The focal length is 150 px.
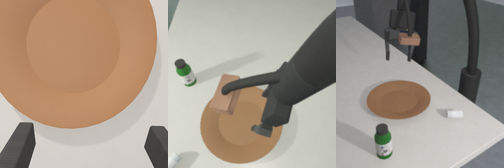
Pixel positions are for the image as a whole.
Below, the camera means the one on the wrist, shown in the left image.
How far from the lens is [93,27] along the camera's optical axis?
212mm

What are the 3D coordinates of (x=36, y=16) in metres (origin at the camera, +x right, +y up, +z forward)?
(-0.062, 0.086, 0.192)

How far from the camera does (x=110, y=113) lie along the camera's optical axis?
9.00 inches

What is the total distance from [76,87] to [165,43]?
15.5cm

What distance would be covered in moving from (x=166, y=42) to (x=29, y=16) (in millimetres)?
207

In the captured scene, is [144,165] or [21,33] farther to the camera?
[144,165]

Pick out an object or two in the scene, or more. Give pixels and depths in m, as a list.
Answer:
- plate [69,56]: 0.211 m

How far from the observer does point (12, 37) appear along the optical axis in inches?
7.26

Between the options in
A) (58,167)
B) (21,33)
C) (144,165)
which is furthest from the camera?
(144,165)

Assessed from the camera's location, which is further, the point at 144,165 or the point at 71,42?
the point at 144,165

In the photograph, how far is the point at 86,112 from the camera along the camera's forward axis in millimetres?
223

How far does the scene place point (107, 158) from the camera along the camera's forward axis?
26.2cm

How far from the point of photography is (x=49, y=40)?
0.660ft

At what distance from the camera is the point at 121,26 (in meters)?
0.219

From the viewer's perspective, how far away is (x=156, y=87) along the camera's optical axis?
258mm

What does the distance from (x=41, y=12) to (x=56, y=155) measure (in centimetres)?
21.0

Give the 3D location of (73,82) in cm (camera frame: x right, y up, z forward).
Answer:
(-1.5, 0.2, 21.9)
